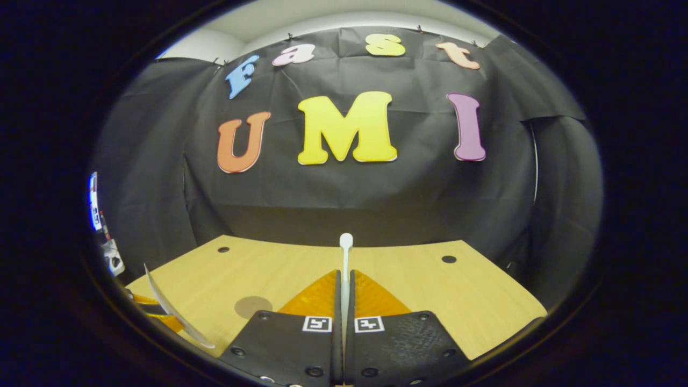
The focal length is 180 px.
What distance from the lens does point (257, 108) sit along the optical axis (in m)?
0.58

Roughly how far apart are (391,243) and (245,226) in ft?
1.98

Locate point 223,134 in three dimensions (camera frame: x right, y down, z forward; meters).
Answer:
(-0.577, -0.341, 0.605)

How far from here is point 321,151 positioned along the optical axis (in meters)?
0.58

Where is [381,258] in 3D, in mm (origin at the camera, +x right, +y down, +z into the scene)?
(119, 224, 526)

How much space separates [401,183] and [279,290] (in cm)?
51.6

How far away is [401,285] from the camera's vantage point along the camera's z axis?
1.233 feet

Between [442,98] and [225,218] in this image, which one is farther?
[225,218]

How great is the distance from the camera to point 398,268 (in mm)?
456

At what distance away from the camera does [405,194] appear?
0.55 metres

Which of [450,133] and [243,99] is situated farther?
[243,99]

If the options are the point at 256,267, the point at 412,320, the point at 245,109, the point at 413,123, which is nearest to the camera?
the point at 412,320

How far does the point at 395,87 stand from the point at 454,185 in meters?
0.47

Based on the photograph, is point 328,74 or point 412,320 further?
point 328,74

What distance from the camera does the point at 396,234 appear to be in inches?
23.28

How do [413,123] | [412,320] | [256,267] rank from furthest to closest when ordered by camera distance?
[413,123], [256,267], [412,320]

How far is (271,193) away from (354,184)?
0.32 metres

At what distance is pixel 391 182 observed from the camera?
1.816 feet

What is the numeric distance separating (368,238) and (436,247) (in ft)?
0.86

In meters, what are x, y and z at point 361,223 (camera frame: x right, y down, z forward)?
(0.054, 0.100, 0.592)

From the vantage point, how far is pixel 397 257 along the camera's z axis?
522mm

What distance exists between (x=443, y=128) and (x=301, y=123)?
0.52 metres

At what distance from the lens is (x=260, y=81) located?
0.56 metres
